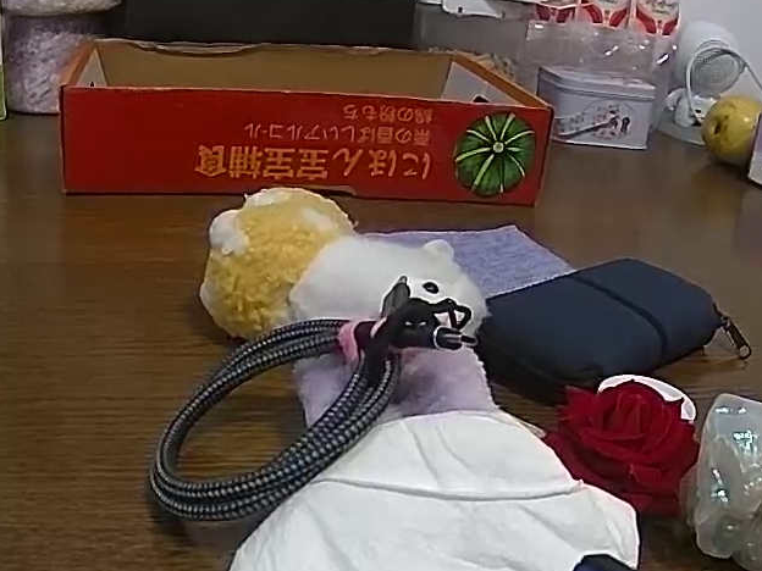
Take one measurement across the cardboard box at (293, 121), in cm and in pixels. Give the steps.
True size ≈ 31.7 cm
Edge pixels: (62, 114), (549, 129)
Size in pixels = √((549 - 62)² + (129 - 114)²) = 487 px
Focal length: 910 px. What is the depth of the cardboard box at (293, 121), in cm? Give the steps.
Distance from the camera = focal length × true size / size in pixels = 910 × 31.7 / 487 = 59.2 cm
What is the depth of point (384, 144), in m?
0.575
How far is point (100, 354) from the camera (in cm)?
38.1
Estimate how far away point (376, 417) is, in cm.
25.7
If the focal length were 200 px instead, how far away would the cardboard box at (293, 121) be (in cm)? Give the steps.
Distance from the camera = focal length × true size / size in pixels = 200 × 31.7 / 487 = 13.0 cm
